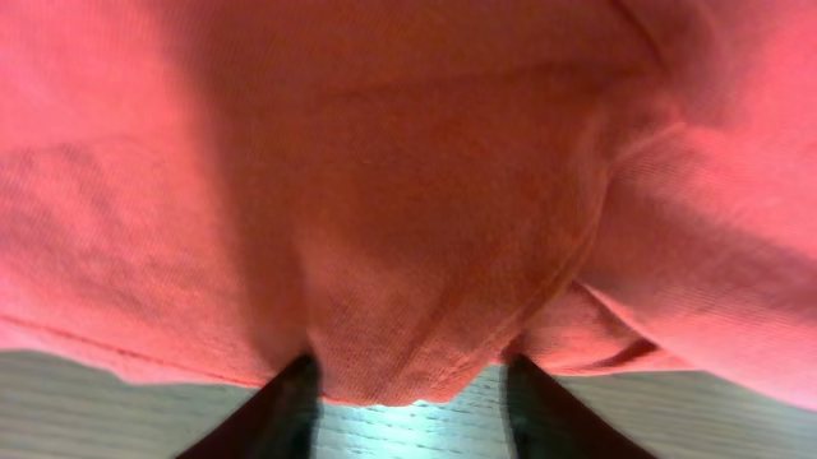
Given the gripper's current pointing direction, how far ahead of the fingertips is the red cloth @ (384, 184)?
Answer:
Approx. 1.5 cm
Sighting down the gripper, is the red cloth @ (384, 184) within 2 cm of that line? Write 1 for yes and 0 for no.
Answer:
0
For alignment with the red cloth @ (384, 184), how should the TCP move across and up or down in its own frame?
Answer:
0.5 cm to the left / 4.1 cm up
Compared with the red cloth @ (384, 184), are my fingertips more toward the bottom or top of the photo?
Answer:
Bottom
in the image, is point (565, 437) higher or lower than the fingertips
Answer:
Lower
